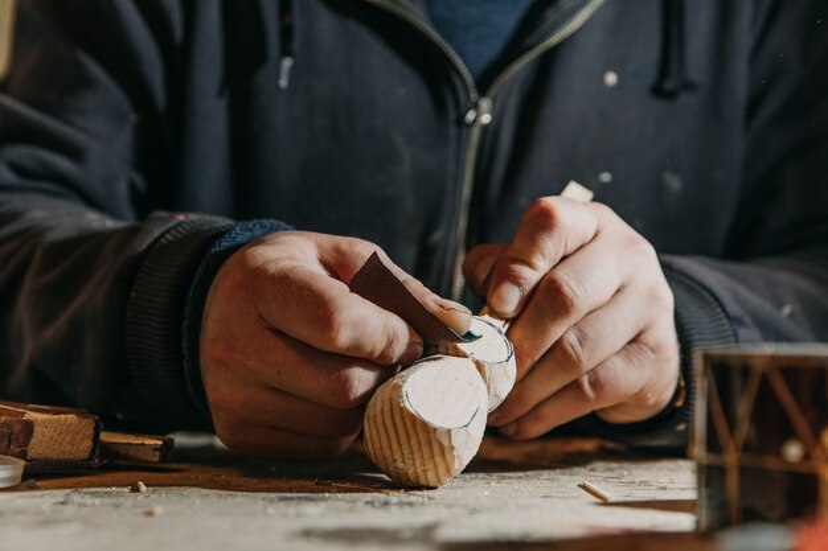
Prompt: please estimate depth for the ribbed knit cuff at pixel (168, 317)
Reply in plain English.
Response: The ribbed knit cuff at pixel (168, 317) sits 62.7 cm from the camera.

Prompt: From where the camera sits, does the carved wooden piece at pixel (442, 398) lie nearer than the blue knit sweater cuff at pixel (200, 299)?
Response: yes

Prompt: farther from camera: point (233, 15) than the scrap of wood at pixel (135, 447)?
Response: yes

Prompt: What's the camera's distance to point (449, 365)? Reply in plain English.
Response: Relative to the camera, point (449, 365) sits at a depth of 54.5 cm.

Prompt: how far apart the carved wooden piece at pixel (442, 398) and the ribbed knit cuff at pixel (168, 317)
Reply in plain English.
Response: The distance separating the carved wooden piece at pixel (442, 398) and the ribbed knit cuff at pixel (168, 317) is roughly 16.0 cm.

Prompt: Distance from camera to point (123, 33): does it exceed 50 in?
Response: no

